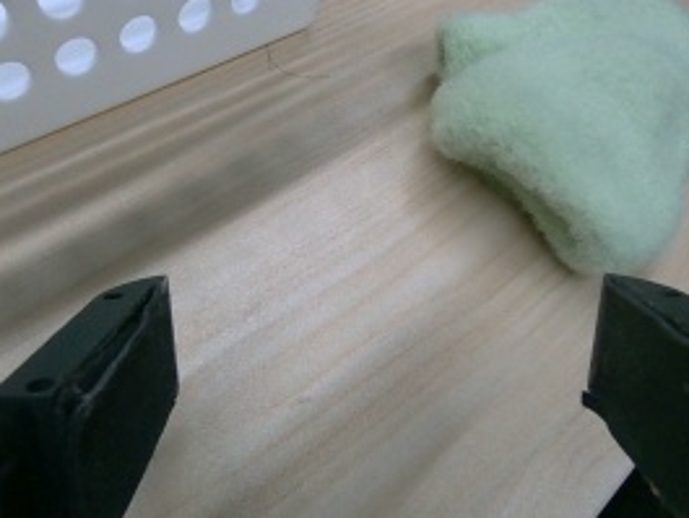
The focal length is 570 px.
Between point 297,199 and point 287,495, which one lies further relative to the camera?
point 297,199

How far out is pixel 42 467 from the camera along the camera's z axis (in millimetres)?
61

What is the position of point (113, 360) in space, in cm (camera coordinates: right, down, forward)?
(-3.0, 1.3, 7.2)

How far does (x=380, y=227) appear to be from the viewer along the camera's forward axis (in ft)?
0.471

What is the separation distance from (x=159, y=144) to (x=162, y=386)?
2.95 inches

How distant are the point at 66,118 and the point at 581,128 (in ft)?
0.409

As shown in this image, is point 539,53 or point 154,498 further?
point 539,53

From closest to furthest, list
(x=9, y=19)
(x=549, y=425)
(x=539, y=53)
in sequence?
(x=9, y=19) → (x=549, y=425) → (x=539, y=53)

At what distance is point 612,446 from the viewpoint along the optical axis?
12.8cm

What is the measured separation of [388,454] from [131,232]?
0.075 meters

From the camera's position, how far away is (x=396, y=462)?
4.59 inches

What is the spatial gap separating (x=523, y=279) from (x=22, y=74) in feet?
0.407

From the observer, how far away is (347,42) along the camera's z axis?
17.3 cm

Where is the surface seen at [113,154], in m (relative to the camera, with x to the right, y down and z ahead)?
(-0.057, -0.025, 0.138)

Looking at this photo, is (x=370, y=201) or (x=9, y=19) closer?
(x=9, y=19)

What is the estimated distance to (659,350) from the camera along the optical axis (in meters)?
0.077

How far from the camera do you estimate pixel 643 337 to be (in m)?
0.080

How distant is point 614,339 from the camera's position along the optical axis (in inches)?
3.40

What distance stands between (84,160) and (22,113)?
17mm

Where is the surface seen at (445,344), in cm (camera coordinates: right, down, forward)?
(2.4, 2.0, 13.2)

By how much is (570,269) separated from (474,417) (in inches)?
2.01

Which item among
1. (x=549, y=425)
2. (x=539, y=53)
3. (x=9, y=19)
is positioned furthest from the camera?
(x=539, y=53)

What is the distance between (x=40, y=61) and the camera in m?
0.117
